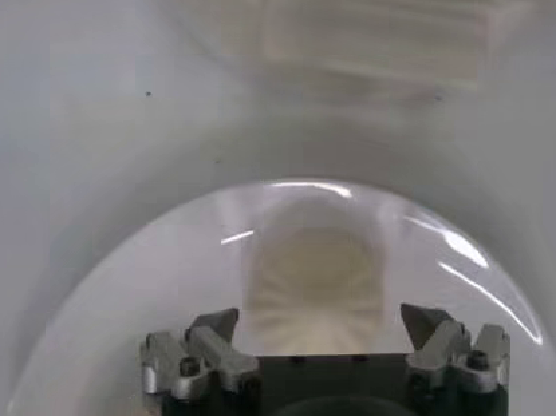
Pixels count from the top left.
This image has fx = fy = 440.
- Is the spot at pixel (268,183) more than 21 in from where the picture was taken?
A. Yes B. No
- B.
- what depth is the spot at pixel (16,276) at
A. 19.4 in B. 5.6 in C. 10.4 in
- C.
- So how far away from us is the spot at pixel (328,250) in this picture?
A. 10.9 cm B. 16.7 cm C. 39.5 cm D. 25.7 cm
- D.
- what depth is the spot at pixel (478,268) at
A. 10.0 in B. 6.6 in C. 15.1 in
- A.
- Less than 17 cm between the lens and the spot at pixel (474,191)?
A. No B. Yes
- A.
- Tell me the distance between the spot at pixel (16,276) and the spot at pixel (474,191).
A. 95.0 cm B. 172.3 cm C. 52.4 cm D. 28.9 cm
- D.
